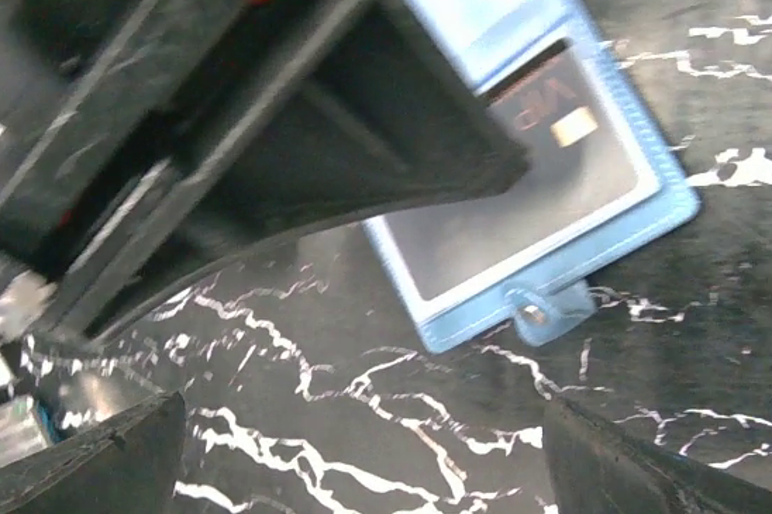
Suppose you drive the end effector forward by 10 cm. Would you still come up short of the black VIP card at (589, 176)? no
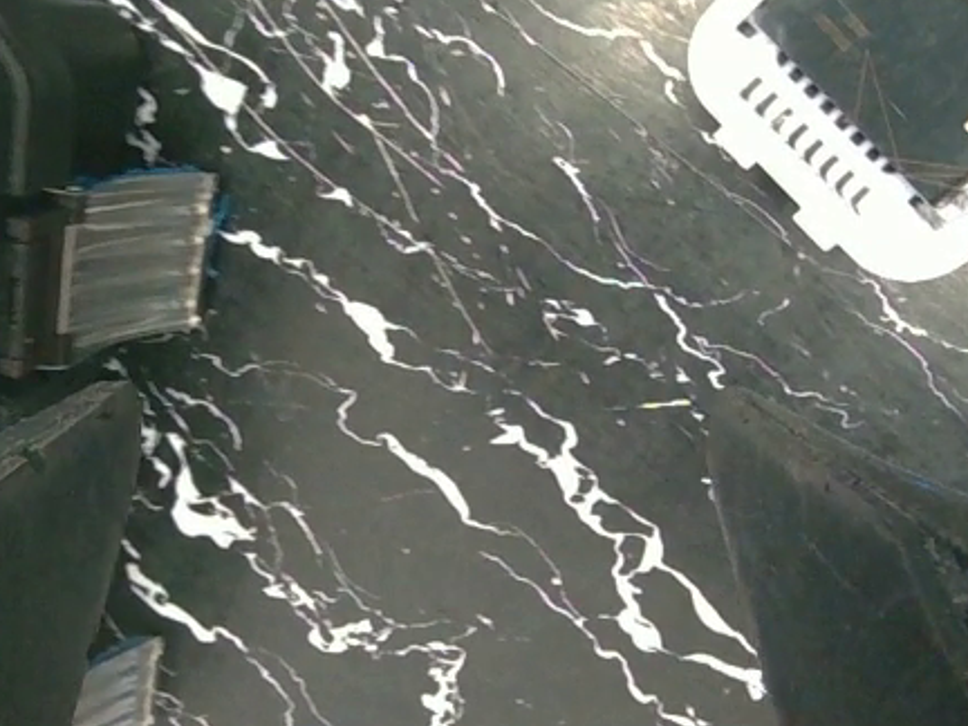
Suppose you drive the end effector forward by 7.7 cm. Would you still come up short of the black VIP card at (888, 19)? yes
